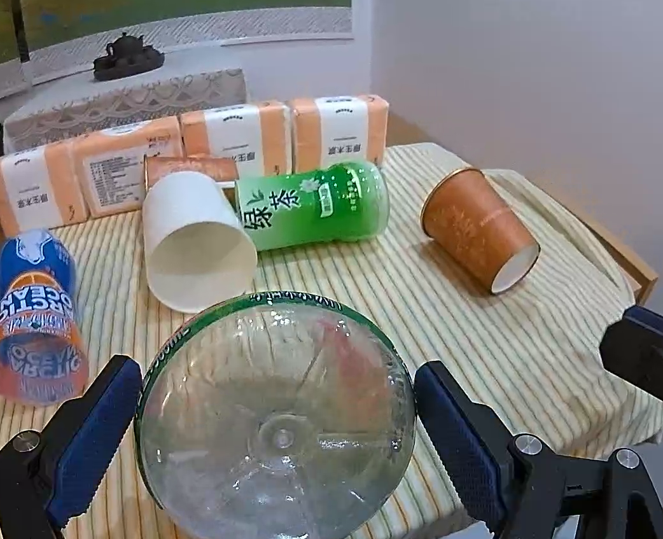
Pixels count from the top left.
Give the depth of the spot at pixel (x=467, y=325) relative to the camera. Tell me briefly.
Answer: About 27.2 centimetres.
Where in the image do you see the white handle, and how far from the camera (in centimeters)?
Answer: There isn't a white handle in this view.
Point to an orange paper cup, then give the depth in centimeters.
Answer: (x=478, y=230), 28.0 centimetres
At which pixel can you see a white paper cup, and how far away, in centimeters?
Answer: (x=198, y=240), 23.9 centimetres
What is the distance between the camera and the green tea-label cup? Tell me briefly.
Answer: Approximately 29.7 centimetres.
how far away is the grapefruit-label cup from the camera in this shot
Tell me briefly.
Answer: 10.1 centimetres from the camera.
